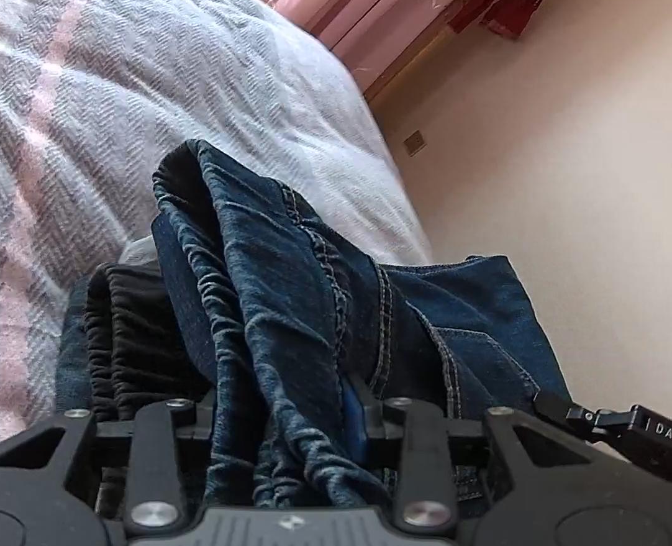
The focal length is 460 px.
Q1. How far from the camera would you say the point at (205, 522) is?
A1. ~5.9 cm

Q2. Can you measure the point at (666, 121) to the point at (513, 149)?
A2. ~52.4 cm

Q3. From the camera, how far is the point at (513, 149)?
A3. ~139.8 cm

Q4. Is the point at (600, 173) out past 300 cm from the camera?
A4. no

